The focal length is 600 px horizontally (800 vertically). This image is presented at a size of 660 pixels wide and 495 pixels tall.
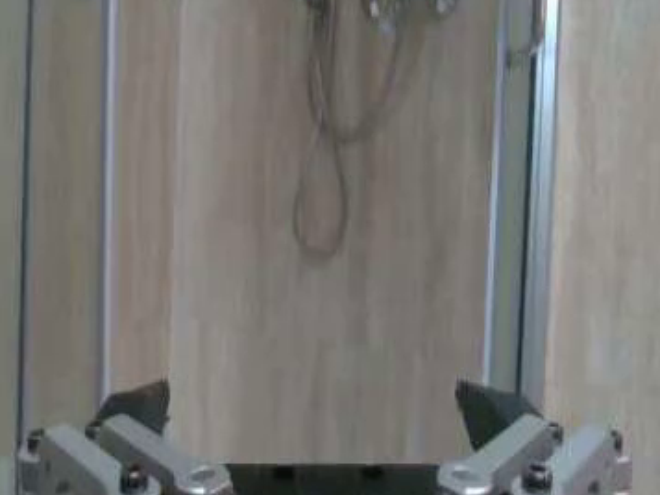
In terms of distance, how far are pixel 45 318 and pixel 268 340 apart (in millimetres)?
829

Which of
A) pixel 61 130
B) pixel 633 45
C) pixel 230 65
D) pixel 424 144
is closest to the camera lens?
pixel 61 130

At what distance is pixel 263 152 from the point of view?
4.658ft

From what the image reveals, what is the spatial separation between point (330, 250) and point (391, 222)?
147 millimetres

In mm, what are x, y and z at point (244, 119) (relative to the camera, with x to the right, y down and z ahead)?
(-207, -235, 1437)

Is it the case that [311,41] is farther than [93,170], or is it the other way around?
[311,41]

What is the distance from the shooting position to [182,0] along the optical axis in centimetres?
148.4

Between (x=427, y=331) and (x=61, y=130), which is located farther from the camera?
(x=427, y=331)

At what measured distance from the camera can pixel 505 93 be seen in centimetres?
82.4

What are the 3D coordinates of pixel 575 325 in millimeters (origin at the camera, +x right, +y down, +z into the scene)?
(458, 107, 1177)

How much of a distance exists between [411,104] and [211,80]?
1.657 ft

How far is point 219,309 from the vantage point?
147.2cm

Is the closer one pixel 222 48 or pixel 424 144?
pixel 424 144

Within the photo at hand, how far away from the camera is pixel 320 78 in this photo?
136.7 centimetres

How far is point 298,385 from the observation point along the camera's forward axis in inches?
54.92

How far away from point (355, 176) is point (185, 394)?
60.2 centimetres

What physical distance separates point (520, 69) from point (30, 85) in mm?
618

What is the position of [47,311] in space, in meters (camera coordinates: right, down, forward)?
(-0.297, 0.050, 0.614)

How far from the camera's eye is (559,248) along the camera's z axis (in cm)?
117.9

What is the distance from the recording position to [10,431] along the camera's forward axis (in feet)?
2.027

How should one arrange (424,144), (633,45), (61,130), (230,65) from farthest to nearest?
(230,65) → (424,144) → (633,45) → (61,130)

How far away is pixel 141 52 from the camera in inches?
53.69

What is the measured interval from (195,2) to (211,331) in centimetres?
62.1
